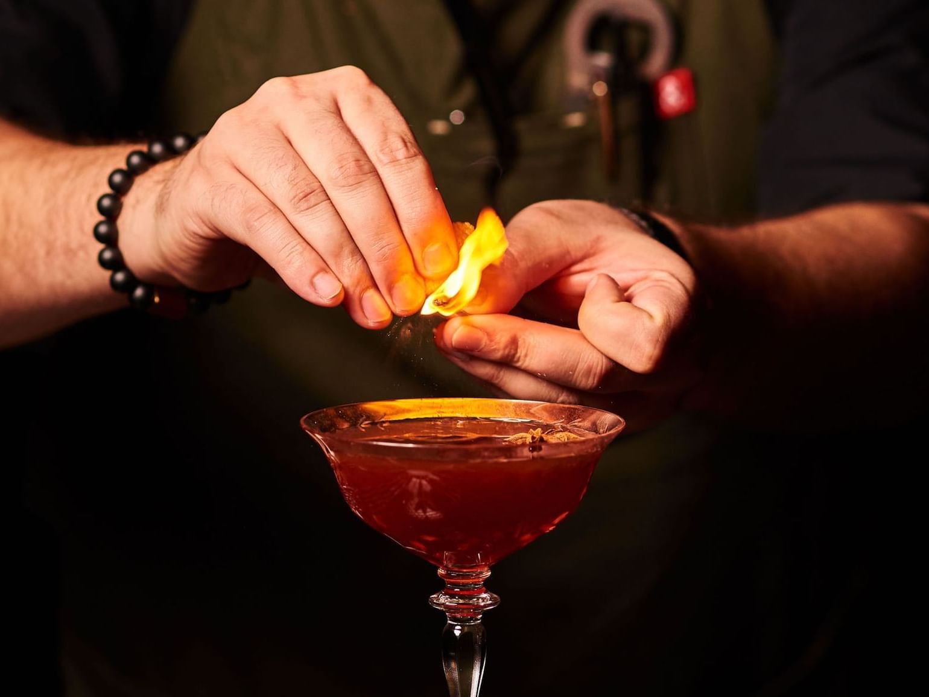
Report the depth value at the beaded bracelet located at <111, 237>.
Roughly 49.5 centimetres from the viewpoint.
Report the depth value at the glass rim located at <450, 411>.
Roughly 43.5 centimetres from the viewpoint.
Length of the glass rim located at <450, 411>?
9.4 centimetres, roughly.
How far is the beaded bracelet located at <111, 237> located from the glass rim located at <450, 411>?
Roughly 14.1 centimetres.
